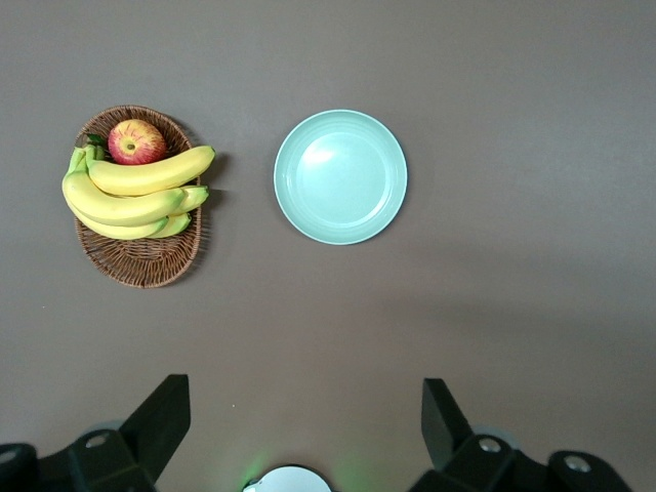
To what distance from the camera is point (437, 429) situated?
0.128 meters

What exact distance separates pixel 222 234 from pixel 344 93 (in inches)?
11.51

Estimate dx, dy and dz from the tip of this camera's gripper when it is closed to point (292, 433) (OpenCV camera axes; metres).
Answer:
(-0.059, 0.264, 0.542)

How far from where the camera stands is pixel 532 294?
24.85 inches

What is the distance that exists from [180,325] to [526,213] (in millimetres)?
595

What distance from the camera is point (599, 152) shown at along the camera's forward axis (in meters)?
0.586

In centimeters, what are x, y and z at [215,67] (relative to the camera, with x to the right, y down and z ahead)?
(-17.6, -28.0, 60.3)

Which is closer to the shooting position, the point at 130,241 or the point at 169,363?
the point at 130,241

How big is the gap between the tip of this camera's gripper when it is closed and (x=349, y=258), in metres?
0.480

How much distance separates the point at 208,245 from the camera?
65.4 cm

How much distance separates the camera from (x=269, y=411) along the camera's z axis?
2.304 ft

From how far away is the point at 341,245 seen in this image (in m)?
0.637

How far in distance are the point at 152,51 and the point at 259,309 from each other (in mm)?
437

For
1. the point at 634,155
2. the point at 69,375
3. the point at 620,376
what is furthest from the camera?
the point at 69,375

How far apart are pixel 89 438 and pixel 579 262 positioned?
0.684m

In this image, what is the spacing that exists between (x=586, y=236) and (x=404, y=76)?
0.372 meters

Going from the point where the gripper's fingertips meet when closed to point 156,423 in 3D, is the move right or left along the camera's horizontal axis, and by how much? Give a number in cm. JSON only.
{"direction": "left", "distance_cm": 4.4}

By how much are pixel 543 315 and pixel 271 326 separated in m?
0.446

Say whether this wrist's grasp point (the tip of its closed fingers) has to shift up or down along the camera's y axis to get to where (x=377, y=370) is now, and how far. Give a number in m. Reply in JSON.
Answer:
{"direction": "down", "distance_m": 0.141}

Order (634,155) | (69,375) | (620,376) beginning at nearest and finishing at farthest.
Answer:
(634,155) < (620,376) < (69,375)

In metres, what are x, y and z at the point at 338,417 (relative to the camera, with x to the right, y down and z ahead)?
(0.013, 0.293, 0.694)

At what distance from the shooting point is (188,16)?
1.943ft

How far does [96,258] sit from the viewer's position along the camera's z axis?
0.638m

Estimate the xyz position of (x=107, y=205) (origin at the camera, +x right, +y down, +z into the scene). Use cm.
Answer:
(-30.8, -6.2, 54.3)

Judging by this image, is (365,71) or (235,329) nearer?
(365,71)

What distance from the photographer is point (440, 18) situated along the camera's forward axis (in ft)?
1.864

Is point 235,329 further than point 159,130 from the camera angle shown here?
Yes
